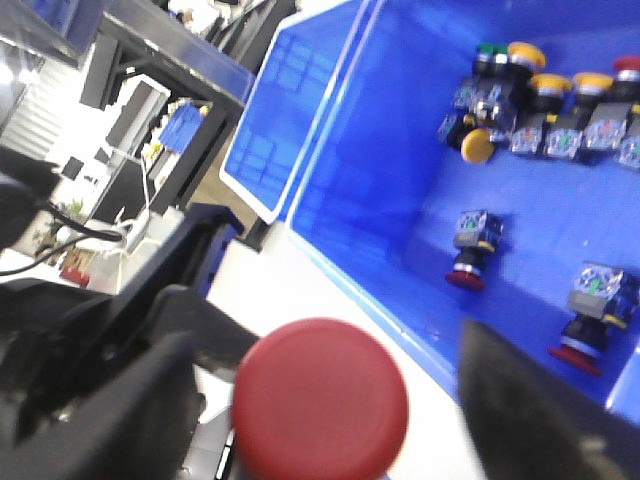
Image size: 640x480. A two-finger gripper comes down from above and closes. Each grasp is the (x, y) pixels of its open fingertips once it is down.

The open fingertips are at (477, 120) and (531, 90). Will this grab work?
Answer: Yes

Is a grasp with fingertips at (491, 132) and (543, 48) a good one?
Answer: Yes

